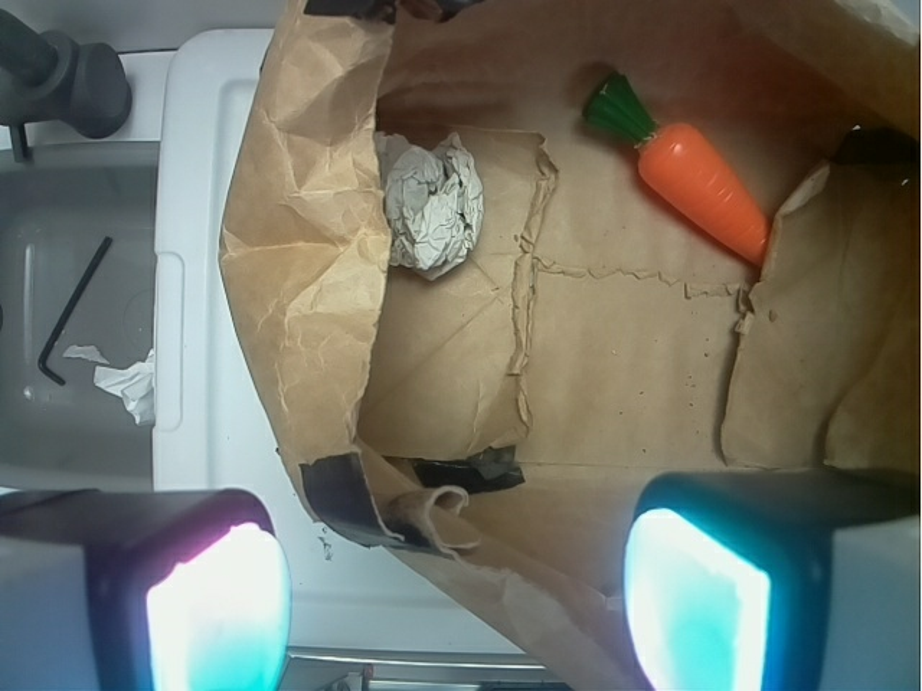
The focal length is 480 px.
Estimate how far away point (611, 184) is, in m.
0.21
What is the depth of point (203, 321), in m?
0.23
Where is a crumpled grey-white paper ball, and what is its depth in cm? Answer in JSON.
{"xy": [432, 202], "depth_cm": 17.9}
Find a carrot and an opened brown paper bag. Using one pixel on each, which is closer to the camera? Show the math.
Carrot: pixel (702, 179), depth ≈ 19.0 cm
Opened brown paper bag: pixel (310, 261), depth ≈ 11.7 cm
Compare the depths: 11.7 < 19.0
Answer: opened brown paper bag
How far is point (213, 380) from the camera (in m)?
0.23
